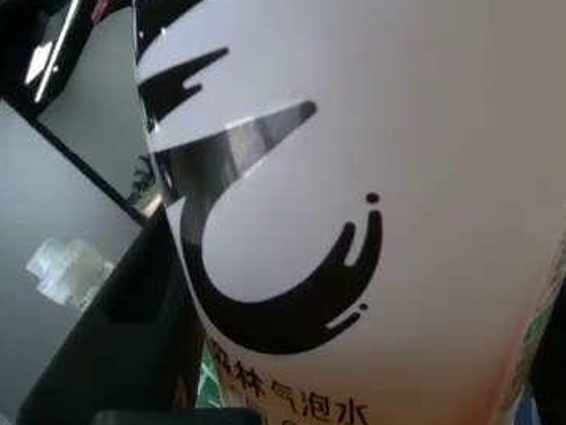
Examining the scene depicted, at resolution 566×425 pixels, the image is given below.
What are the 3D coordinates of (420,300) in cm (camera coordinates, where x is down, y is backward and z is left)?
(1.1, -6.6, -1.8)

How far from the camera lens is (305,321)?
7.0 centimetres

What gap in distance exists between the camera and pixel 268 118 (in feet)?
0.197

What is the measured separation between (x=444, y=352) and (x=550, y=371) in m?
0.029

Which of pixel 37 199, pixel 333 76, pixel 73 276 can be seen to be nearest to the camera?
pixel 333 76

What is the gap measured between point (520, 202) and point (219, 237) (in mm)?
38

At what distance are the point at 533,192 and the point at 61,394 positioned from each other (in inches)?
2.56

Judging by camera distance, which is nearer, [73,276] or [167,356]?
[167,356]

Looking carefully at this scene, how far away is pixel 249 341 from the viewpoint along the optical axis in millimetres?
77

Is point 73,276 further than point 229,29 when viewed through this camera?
Yes

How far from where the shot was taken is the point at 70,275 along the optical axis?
0.315 meters

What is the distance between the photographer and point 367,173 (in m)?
0.059

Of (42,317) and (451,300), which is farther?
(42,317)

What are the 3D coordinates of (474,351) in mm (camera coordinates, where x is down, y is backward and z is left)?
(19, -71, -27)

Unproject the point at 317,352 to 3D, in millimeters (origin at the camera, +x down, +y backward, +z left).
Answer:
(19, -73, -5)

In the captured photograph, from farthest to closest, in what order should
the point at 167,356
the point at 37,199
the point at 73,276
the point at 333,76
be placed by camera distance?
the point at 37,199, the point at 73,276, the point at 167,356, the point at 333,76

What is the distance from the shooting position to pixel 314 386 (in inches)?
2.99

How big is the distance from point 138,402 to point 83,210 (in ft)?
1.922

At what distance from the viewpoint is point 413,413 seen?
0.076m

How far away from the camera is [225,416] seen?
0.063m

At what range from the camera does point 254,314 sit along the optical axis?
0.074m

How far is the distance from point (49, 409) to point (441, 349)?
0.051m
